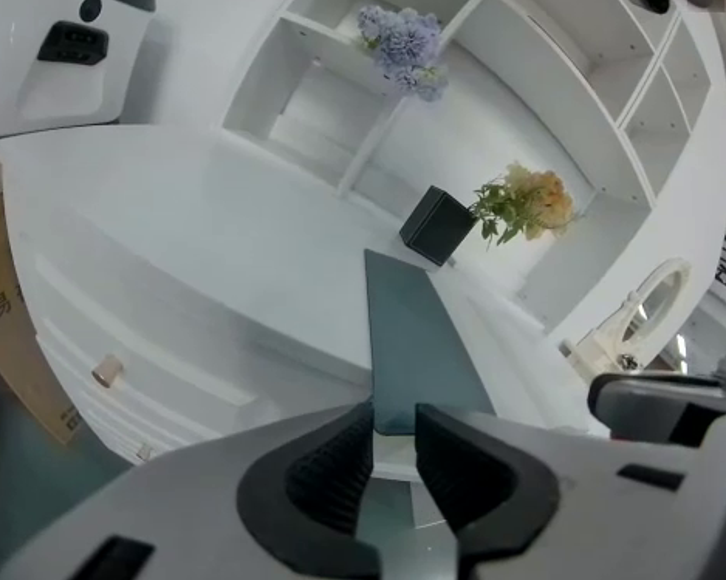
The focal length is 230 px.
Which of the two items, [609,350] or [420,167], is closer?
[420,167]

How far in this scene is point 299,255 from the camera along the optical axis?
19.0 cm

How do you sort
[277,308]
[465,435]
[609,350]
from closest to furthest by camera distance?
[465,435] < [277,308] < [609,350]

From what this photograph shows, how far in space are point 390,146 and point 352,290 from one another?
56.2cm

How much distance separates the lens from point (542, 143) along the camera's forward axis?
52.1 cm

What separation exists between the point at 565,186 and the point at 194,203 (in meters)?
0.946

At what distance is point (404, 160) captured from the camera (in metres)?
0.596

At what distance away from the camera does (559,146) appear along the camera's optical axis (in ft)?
1.688

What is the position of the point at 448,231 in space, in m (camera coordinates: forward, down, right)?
(0.397, -0.108, 0.152)

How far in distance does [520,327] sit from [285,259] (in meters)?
0.509

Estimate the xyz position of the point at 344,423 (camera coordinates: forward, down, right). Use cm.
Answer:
(9.4, 5.7, -0.9)

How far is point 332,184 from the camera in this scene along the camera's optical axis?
17.11 inches

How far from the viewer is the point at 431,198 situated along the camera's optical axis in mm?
402

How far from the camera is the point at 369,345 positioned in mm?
142

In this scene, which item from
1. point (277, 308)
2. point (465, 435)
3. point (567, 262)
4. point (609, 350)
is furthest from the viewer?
point (609, 350)

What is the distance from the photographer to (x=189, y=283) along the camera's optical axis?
0.107 meters

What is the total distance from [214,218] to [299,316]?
0.109 metres

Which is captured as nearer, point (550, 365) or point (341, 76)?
point (550, 365)

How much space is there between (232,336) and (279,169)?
35.7 centimetres

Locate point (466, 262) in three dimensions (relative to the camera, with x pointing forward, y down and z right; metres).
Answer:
(0.624, -0.081, 0.295)

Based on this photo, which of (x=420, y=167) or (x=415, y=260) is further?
(x=420, y=167)

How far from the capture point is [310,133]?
0.568m

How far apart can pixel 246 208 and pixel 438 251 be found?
330 mm
